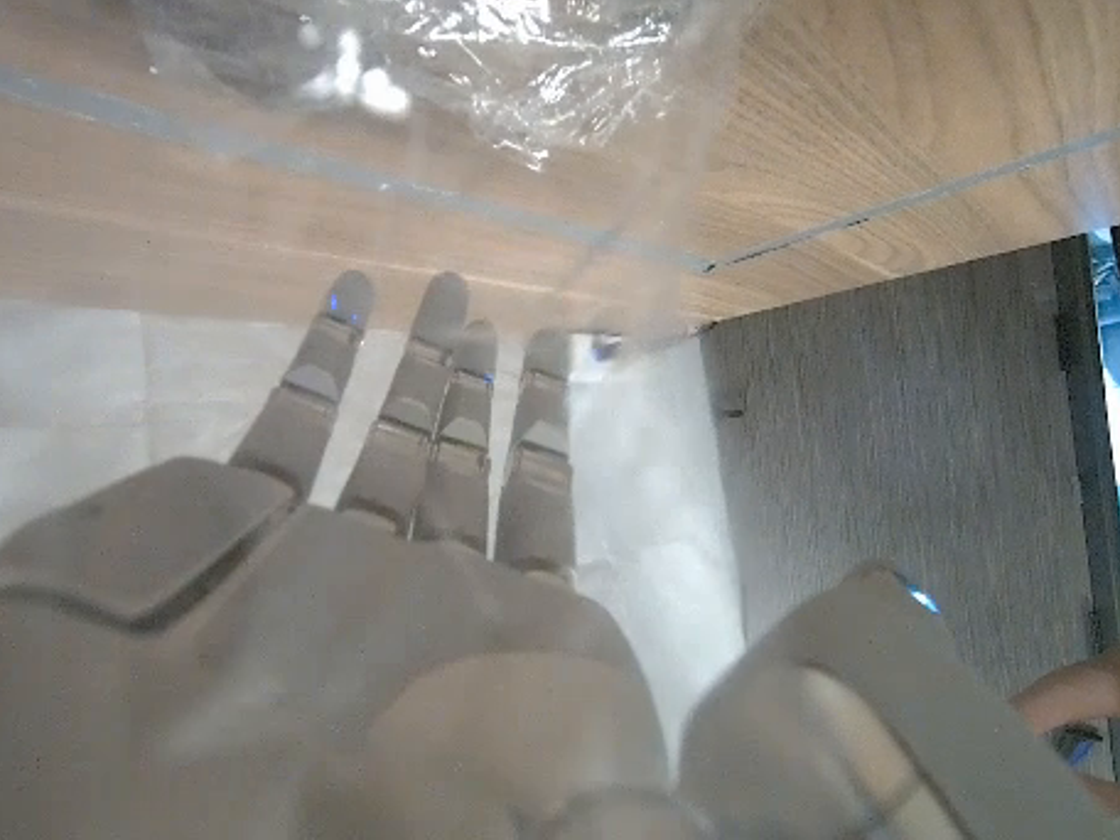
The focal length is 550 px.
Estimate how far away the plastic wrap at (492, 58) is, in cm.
17.3
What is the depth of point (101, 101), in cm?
18.1
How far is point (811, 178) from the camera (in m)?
0.28
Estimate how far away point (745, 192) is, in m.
0.29
